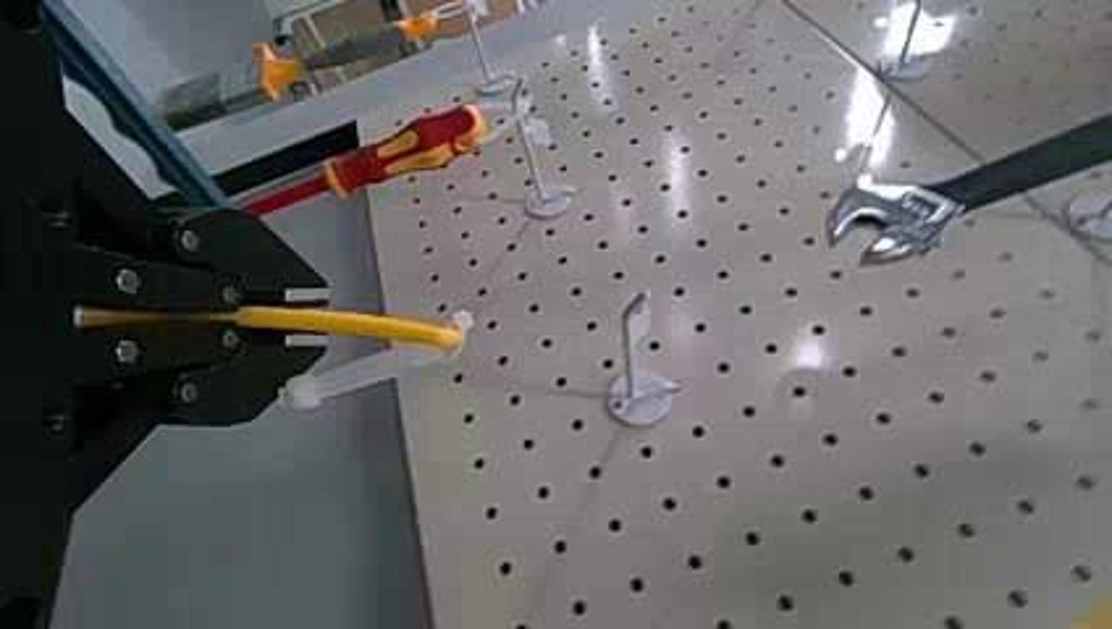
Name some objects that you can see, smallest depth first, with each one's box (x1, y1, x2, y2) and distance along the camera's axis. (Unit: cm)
- adjustable wrench: [826, 115, 1112, 265]; 23.8 cm
- white pegboard: [370, 0, 1112, 629]; 30.7 cm
- white metal hook: [608, 291, 679, 427]; 30.8 cm
- orange gray tool: [247, 105, 488, 215]; 33.2 cm
- white pegboard: [789, 0, 1112, 155]; 39.2 cm
- orange gray tool: [157, 10, 441, 131]; 43.9 cm

